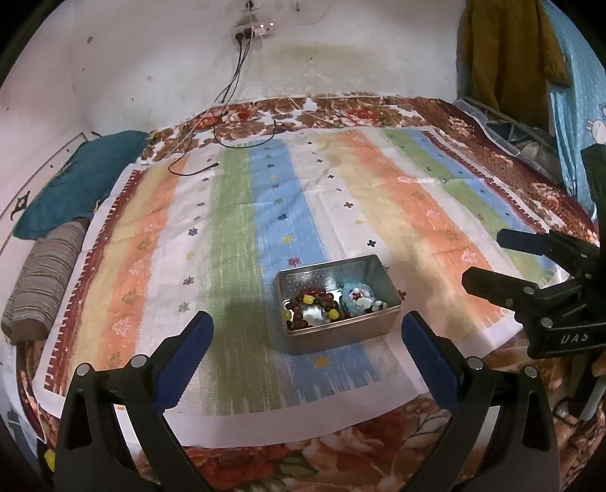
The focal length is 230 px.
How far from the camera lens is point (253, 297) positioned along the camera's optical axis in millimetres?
341

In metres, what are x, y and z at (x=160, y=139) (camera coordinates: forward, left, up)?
(0.796, 0.645, 0.486)

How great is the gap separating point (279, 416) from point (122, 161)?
976 millimetres

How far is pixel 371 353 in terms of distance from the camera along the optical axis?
273 mm

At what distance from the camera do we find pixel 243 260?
393 millimetres

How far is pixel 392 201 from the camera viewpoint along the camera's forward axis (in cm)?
49.6

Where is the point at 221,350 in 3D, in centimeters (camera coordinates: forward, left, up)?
(27.8, 11.5, -13.6)

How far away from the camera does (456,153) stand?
735mm

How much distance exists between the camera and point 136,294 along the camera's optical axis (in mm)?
336

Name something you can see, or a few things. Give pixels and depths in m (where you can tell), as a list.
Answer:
- small metal tin [342,337]: 0.267 m
- striped mat [235,235]: 0.434 m
- teal pillow [75,182]
- striped bolster [41,280]
- floral bedspread [341,110]: 0.884 m

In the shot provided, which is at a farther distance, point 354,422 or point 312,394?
point 312,394

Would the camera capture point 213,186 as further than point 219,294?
Yes

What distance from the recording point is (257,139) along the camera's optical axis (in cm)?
76.0

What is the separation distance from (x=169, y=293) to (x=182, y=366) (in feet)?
1.06

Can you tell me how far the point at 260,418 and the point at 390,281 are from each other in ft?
0.76

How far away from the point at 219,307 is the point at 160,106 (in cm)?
105.5

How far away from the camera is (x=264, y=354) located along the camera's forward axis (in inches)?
10.94

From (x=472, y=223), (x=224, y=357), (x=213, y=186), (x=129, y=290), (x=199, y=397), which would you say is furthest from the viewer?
(x=213, y=186)
